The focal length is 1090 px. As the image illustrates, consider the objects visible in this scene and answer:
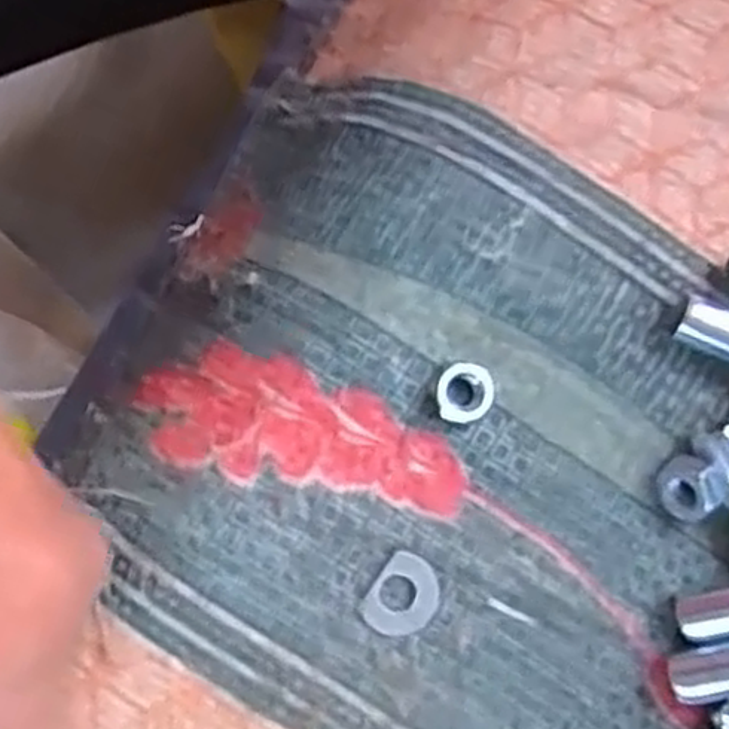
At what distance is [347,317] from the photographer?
24.6 centimetres

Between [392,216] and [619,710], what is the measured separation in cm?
12.3

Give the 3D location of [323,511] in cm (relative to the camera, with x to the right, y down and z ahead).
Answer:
(-0.9, 3.2, 24.3)

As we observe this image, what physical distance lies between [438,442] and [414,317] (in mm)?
29

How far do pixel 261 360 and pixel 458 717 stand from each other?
0.091m

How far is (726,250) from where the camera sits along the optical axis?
255 mm

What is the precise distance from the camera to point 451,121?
0.823 feet

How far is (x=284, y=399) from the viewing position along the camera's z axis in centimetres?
24.4

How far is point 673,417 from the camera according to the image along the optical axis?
25.3 centimetres

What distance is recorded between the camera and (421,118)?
0.253 metres

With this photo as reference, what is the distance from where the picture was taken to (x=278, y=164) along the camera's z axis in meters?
0.289

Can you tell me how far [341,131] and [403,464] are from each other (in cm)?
8.4

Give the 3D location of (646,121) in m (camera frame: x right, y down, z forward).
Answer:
(0.065, -0.056, 0.250)

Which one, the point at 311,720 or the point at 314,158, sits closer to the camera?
the point at 311,720

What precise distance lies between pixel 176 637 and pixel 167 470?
3.6cm

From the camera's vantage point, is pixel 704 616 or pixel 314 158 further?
pixel 314 158

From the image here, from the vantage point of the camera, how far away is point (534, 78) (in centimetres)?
24.9

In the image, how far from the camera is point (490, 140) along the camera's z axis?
24.8 cm

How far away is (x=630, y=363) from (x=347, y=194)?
0.252ft

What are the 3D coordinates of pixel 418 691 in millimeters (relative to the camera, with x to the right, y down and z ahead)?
(12, 72, 246)
